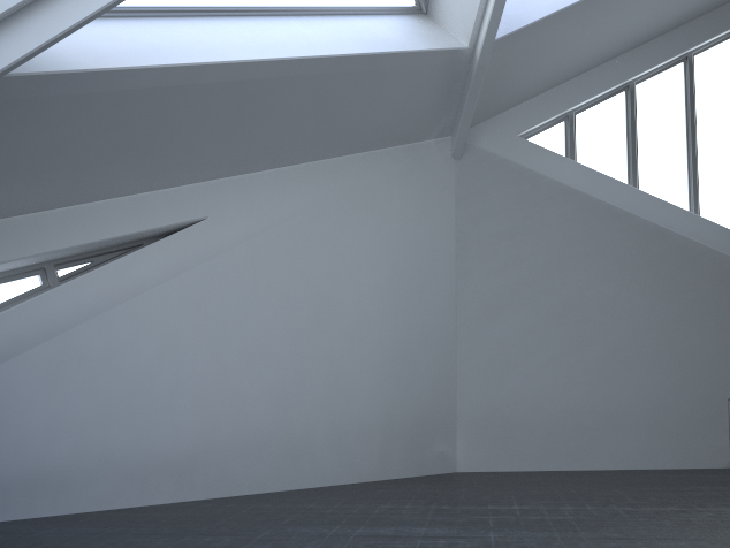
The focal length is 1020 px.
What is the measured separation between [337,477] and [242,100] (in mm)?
5761

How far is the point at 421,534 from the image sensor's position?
9.72 metres

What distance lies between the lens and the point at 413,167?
17.4 meters

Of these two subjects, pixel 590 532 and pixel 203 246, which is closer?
pixel 590 532

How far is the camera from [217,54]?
12.5 metres

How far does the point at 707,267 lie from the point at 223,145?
10.1 m

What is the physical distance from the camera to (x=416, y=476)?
663 inches

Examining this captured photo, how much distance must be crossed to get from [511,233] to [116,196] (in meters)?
8.15

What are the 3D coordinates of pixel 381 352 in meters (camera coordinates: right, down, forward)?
(0.27, 1.26, 16.32)

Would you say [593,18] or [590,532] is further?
[593,18]

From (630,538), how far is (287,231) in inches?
280

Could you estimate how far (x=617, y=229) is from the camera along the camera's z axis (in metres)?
18.9

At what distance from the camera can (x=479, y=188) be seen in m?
18.5

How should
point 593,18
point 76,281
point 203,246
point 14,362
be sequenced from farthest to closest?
point 593,18 > point 203,246 > point 76,281 > point 14,362

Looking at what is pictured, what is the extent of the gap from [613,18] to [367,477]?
364 inches

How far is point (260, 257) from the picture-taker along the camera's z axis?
561 inches

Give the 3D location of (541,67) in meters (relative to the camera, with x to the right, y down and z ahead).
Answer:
(3.19, -3.73, 18.24)

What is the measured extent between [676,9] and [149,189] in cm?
1124

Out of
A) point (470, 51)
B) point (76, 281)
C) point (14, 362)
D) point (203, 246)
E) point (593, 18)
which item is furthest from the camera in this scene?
point (593, 18)

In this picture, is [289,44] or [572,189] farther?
[572,189]

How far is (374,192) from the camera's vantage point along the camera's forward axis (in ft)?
54.0

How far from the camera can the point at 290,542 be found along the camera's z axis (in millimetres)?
9231

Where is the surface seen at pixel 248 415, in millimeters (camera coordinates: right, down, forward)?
(-1565, 1894, 13870)
